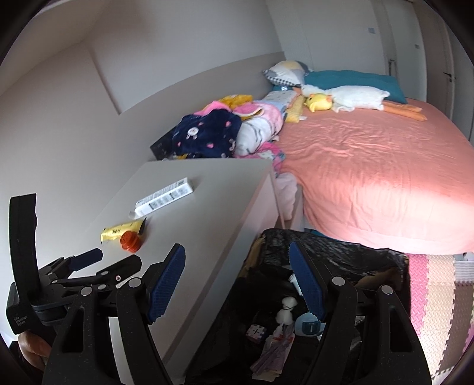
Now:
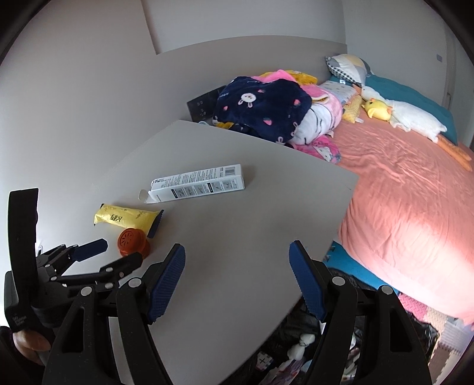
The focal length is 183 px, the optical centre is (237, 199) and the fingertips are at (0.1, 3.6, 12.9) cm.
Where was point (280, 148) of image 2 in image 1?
[219, 160]
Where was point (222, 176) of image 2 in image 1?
[177, 186]
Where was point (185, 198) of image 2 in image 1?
[158, 208]
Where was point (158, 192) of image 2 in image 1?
[141, 208]
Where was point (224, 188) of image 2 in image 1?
[180, 194]
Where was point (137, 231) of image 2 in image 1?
[132, 231]
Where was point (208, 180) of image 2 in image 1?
[169, 191]
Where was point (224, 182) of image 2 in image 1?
[178, 190]
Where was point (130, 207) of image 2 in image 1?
[124, 223]
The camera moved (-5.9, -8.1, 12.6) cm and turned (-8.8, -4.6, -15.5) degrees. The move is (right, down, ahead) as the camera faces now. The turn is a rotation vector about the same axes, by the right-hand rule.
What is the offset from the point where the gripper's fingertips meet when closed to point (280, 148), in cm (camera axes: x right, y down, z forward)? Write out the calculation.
Same point in image 1: (219, 160)
Lens distortion: too large to triangulate
Depth by eye ~ 30.7 cm
Right of the camera ~ 7.7 cm
Down from the camera ~ -8.9 cm
From the fingertips = (right, down, depth) - fingertips = (7.7, -8.9, 30.7) - (0.1, 3.6, 12.9) = (7.6, -12.5, 17.8) cm
Would the fingertips close on that exact spot? no
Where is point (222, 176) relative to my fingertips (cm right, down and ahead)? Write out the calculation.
Same point in image 1: (177, 186)
Lens distortion: small
Corrected for the turn = (177, 186) rotated by (8.8, 4.6, 15.5) degrees = (201, 144)
Parallax in y = 144 - 176 = -32 px
Pixels from centre = 144 - 199 = -55 px
Depth = (focal length * move down - pixels from centre * move ahead) / parallax = (183 * (-8.1) - (-55) * 12.6) / (-32) = (-1482.3 - (-693)) / (-32) = -789.3 / (-32) = 24.7 cm
Right of the camera = (x - centre x) * depth / focal length = (222 - 237) * 24.7 / 183 = -2.0 cm
Down from the camera = (y - centre y) * depth / focal length = (176 - 199) * 24.7 / 183 = -3.1 cm
From the fingertips = (right, down, depth) - fingertips = (-2.0, -3.1, 24.7) - (0.1, 3.6, 12.9) = (-2.1, -6.7, 11.8) cm
Would the fingertips close on that exact spot? no
